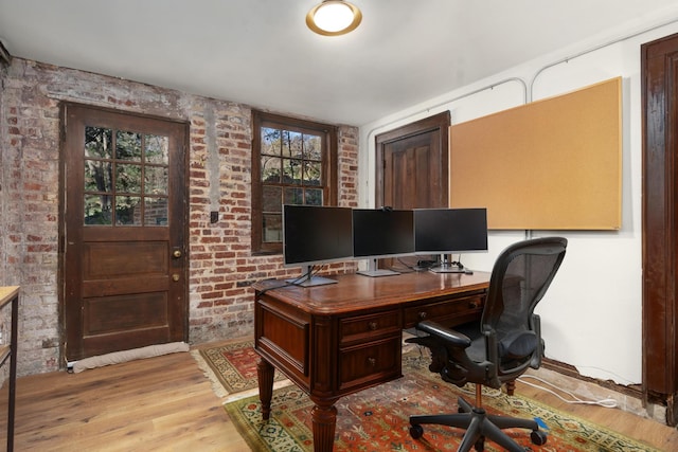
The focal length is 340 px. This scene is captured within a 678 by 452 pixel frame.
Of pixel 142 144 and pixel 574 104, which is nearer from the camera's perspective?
pixel 574 104

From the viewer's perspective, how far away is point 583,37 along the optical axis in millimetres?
2387

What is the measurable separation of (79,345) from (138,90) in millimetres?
2274

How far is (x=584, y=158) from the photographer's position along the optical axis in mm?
2393

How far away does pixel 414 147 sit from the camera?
3785 millimetres

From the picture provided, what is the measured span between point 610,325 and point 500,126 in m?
1.67

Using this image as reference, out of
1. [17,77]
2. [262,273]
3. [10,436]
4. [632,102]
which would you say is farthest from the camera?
[262,273]

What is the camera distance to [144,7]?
2.05 meters

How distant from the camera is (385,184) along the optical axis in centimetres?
416

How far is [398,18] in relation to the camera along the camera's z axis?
2.14 m

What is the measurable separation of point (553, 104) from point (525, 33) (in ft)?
1.83

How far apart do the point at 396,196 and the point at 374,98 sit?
112 cm

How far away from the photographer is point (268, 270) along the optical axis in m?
3.83

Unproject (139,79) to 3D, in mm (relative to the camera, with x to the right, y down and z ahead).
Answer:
(-1784, -1306, 3064)

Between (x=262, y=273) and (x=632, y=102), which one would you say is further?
(x=262, y=273)

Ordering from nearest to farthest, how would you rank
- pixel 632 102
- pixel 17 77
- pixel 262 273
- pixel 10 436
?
pixel 10 436
pixel 632 102
pixel 17 77
pixel 262 273

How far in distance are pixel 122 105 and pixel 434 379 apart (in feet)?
11.5

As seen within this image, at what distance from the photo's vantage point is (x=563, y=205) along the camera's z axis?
2.50m

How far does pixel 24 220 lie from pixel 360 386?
288 cm

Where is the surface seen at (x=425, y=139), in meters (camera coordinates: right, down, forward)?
(0.92, -0.92, 3.64)

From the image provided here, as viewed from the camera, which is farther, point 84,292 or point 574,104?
point 84,292

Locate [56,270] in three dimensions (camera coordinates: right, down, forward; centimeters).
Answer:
(-230, 36, 280)

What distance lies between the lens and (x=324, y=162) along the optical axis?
14.2 feet
